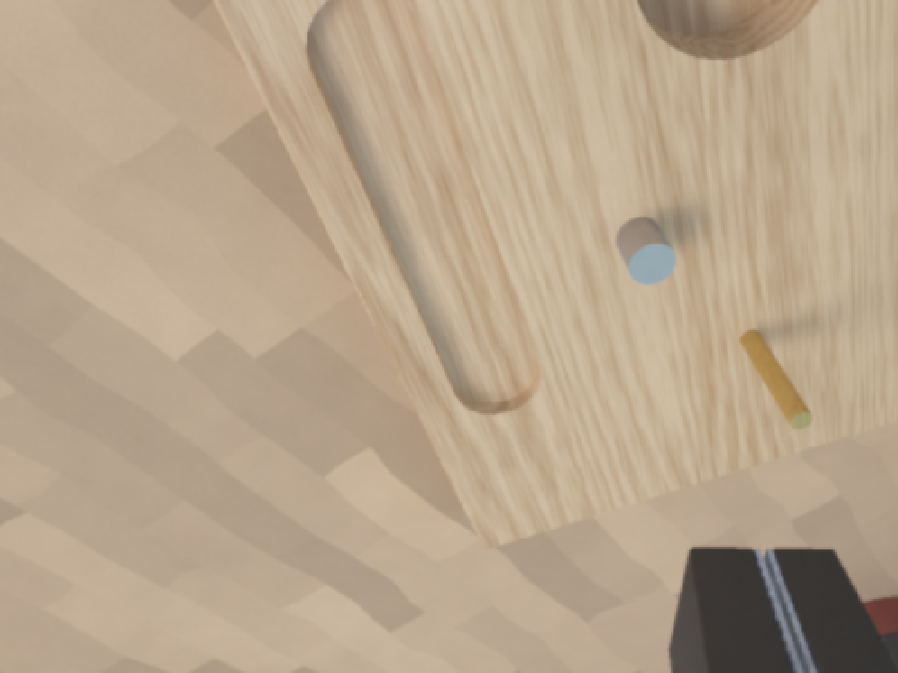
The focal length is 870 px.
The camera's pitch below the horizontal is 52°.
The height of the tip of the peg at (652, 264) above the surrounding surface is 1.2 cm.
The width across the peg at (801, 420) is 0.5 cm.
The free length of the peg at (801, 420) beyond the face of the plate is 3.1 cm.
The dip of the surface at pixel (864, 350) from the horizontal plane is 0°.
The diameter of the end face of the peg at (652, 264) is 1.1 cm.
